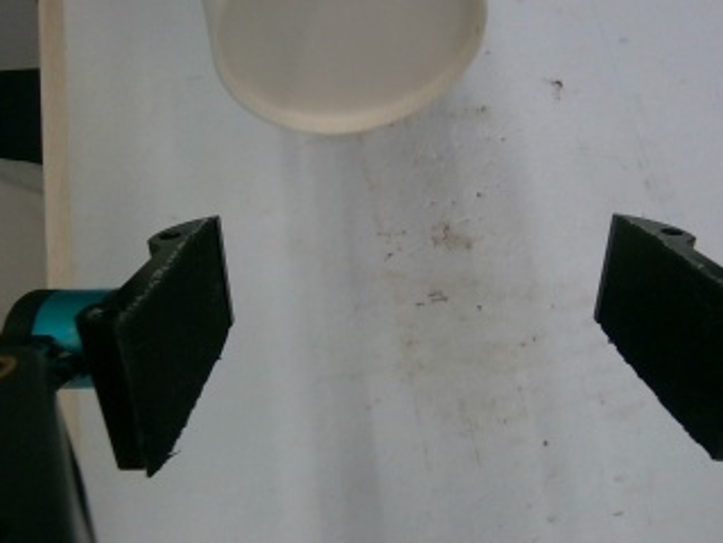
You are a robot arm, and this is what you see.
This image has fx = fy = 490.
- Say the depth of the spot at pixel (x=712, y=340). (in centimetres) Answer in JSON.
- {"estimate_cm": 7.4}
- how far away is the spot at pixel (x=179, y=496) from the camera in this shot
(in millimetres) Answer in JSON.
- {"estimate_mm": 204}
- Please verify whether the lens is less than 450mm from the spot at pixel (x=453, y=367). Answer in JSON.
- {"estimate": true}
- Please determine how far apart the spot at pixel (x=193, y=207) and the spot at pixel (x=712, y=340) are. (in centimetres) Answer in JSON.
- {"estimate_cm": 21.4}
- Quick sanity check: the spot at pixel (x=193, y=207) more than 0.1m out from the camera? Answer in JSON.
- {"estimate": true}
